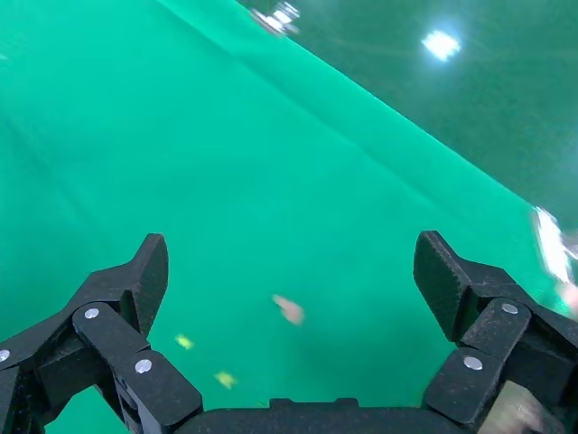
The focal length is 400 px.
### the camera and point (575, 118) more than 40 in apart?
No

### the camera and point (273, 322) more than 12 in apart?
Yes

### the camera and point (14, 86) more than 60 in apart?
No

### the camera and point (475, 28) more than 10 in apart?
Yes

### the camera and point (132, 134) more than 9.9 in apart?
Yes

